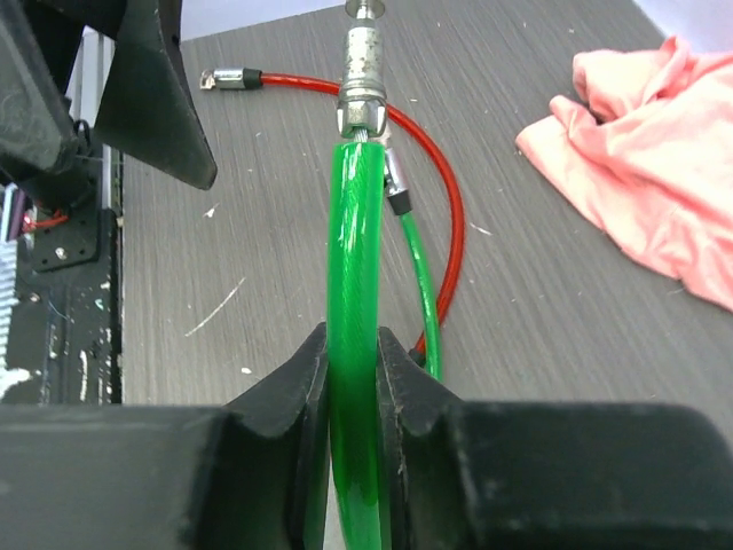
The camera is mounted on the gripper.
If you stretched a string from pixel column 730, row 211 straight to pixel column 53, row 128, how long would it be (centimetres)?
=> 49.8
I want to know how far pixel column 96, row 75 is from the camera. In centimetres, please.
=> 62.5
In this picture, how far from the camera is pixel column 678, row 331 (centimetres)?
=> 40.0
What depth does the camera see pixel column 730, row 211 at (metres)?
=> 0.397
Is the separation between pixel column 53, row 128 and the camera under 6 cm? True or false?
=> false
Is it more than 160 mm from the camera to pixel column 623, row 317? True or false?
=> true
